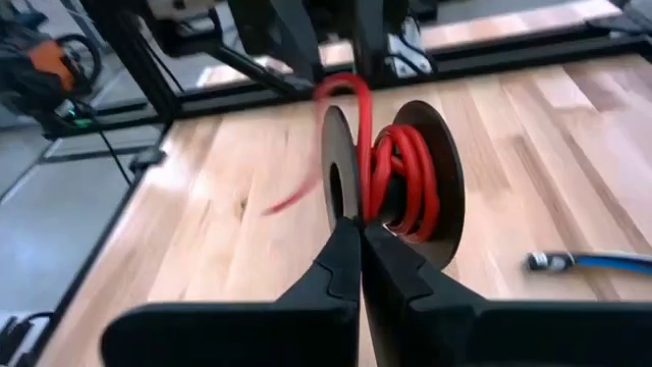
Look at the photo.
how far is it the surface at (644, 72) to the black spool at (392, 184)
Approximately 519 millimeters
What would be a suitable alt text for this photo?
A robot gripper holds a dark spool wound with red cord above a wooden table.
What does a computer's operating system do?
It manages the computer's hardware and lets other programs run.
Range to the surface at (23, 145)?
Approximately 2375 millimeters
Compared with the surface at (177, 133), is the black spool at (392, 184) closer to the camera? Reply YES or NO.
YES
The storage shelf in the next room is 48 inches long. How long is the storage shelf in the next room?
48 inches
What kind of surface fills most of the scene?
It is a light-coloured wooden tabletop.
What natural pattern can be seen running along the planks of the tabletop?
Grain
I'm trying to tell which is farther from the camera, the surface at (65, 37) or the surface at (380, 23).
The surface at (65, 37)
